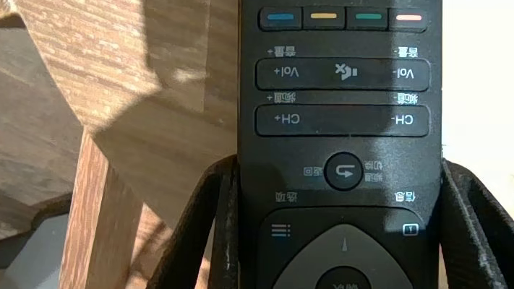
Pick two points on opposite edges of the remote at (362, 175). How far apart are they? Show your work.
Actual size ≈ 3.7 cm
Opposite edges: (240, 175), (440, 176)
Size in pixels = √((440 − 240)² + (176 − 175)²) = 200 px
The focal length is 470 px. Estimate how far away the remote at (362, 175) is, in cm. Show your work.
Distance from the camera = focal length × actual size ÷ size in pixels = 470 × 3.7 ÷ 200 = 8.7 cm
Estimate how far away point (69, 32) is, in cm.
15.9
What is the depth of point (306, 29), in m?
0.086
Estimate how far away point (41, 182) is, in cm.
87.5
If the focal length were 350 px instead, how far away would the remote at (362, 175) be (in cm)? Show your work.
Distance from the camera = focal length × actual size ÷ size in pixels = 350 × 3.7 ÷ 200 = 6.5 cm
